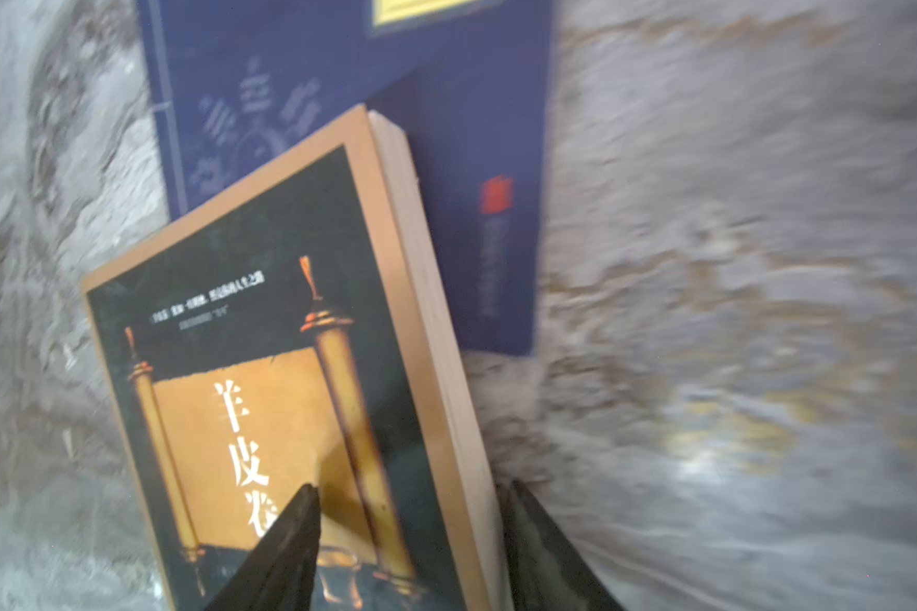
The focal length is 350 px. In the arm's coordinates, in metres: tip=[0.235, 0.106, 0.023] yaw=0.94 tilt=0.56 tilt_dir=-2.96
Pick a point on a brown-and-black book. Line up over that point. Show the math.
Brown-and-black book: at (273, 323)
Spot straight below the gripper: (417, 504)
Gap right in the picture ≈ -0.038 m
Gap up in the picture ≈ 0.045 m
Picture right, in the arm's axes = (cos(yaw), sin(yaw)) = (cos(0.94), sin(0.94)) = (0.590, 0.808)
Picture up, in the arm's axes = (-sin(yaw), cos(yaw)) = (-0.808, 0.590)
Move = gap right × picture right + gap up × picture up = -0.038 × (0.590, 0.808) + 0.045 × (-0.808, 0.590) = (-0.059, -0.004) m
New position = tip + move = (0.235, 0.106) + (-0.059, -0.004) = (0.176, 0.102) m
Length of the move = √((-0.059)² + (-0.004)²) = 0.059 m
Already lined up (within 0.02 m)? 0.059 ≥ 0.02, so no
